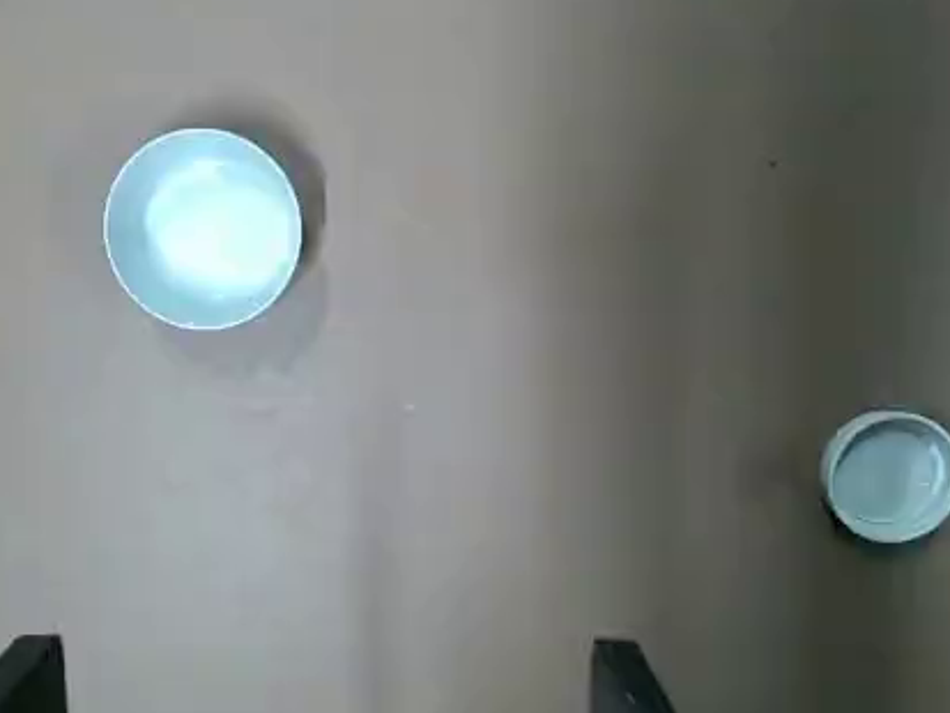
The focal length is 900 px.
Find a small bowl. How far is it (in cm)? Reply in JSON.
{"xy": [201, 228], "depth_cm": 57.2}
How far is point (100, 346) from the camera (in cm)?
59.2
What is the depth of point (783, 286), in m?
0.564
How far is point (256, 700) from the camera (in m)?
0.621
